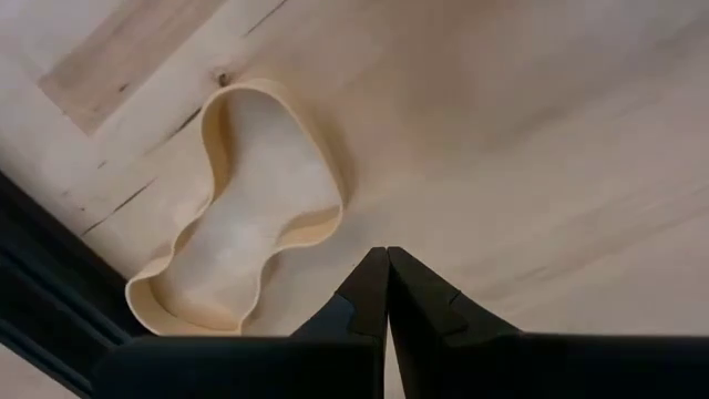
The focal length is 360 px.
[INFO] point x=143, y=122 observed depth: 142mm.
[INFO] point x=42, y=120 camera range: 147mm.
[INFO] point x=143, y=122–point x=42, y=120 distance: 45mm.
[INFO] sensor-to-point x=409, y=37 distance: 117mm.
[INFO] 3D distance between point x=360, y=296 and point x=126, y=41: 126mm.
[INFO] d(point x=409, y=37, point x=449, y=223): 72mm.
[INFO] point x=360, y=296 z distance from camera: 73mm.
